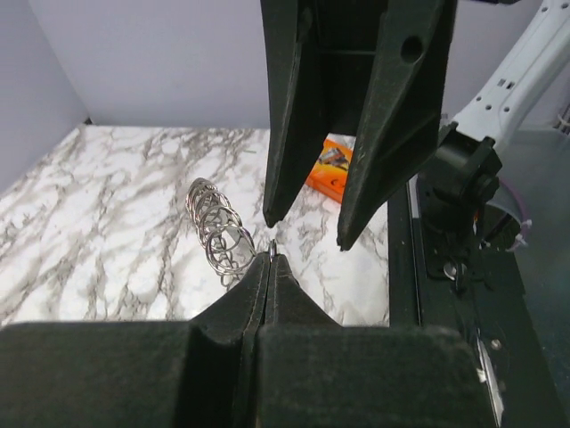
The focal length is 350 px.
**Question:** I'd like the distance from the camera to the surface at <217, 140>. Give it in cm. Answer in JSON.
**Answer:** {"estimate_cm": 72.4}

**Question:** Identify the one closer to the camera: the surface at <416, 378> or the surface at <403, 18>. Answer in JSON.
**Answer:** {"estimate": "surface at <416, 378>"}

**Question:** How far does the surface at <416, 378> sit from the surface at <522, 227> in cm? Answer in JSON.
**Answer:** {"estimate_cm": 55.8}

